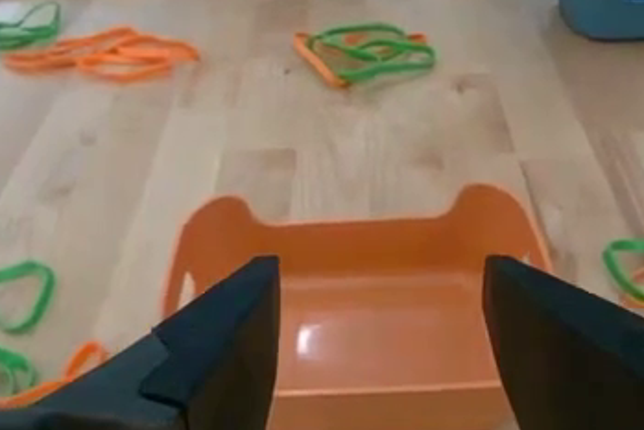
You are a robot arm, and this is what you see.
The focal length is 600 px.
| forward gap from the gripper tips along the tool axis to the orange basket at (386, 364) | 13.3 cm. |
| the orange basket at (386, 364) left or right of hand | Right. |
